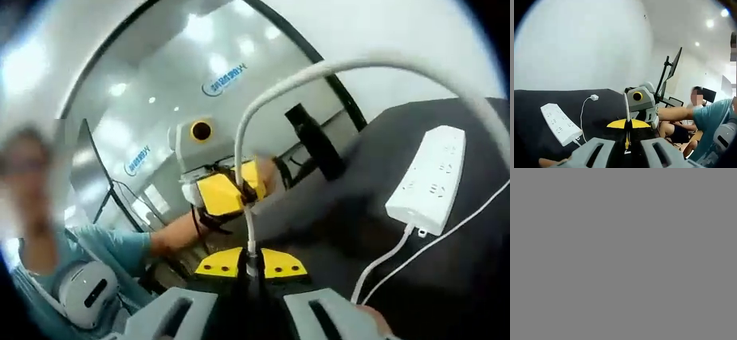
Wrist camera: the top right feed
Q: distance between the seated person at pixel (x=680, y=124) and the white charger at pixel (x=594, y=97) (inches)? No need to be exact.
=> 47 in
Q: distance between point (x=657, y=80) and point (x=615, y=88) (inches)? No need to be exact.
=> 66 in
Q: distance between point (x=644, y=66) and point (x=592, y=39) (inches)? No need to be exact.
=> 73 in
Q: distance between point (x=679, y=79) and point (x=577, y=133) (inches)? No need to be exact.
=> 107 in
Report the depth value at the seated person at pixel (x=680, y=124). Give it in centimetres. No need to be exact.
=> 83 cm
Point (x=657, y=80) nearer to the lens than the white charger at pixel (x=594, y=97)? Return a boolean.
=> False
